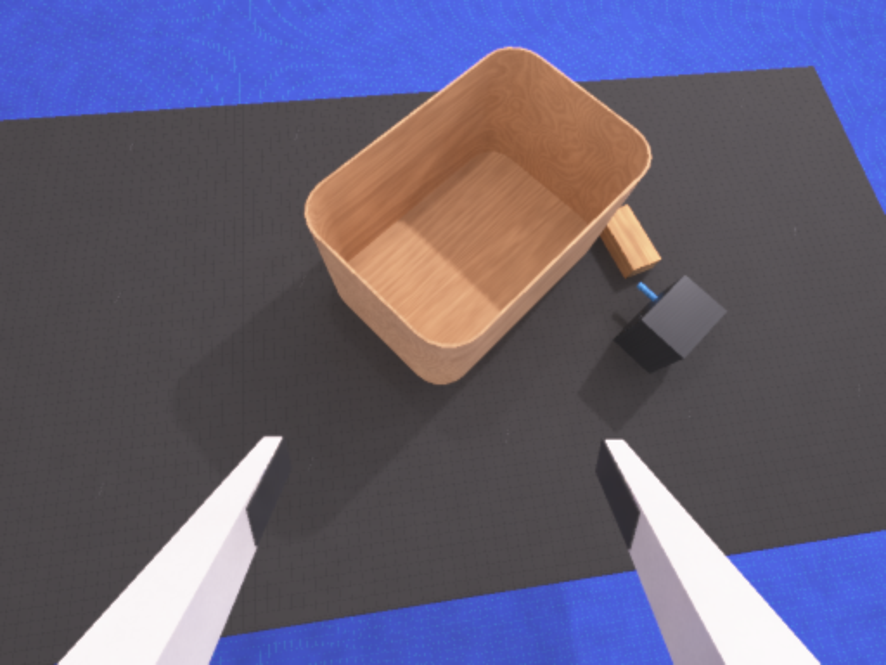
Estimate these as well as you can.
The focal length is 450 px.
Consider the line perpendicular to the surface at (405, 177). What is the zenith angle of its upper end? ~90 deg
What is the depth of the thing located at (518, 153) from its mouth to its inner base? ~13 centimetres
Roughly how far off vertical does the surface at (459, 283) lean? ~90 deg
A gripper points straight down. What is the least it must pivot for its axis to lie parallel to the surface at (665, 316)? ~90 deg
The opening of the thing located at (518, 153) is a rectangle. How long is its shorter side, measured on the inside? ~16 centimetres
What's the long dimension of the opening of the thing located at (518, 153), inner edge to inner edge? ~25 centimetres
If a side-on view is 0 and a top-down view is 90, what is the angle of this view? ~72 deg
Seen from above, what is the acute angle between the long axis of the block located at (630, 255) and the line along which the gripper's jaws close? ~66 deg
